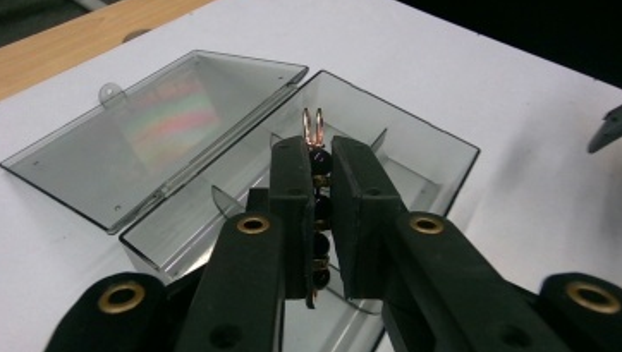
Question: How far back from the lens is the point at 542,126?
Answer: It's 14in away.

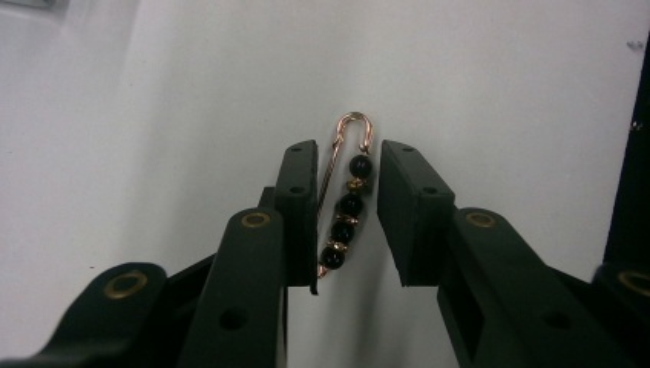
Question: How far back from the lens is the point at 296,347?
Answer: It's 4in away.

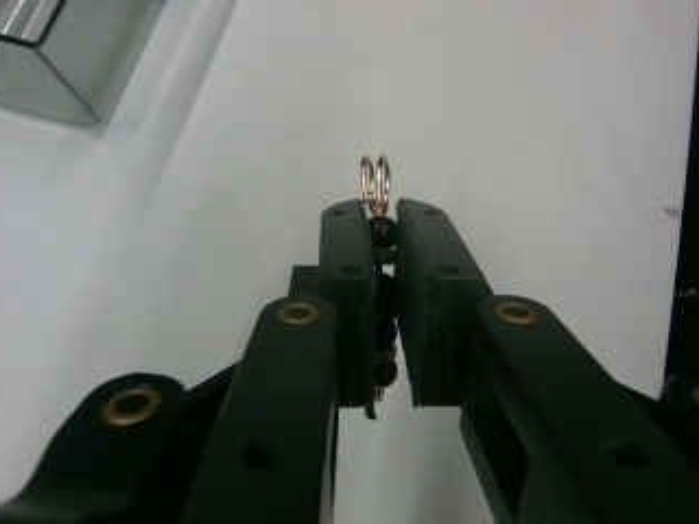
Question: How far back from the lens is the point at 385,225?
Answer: It's 4in away.

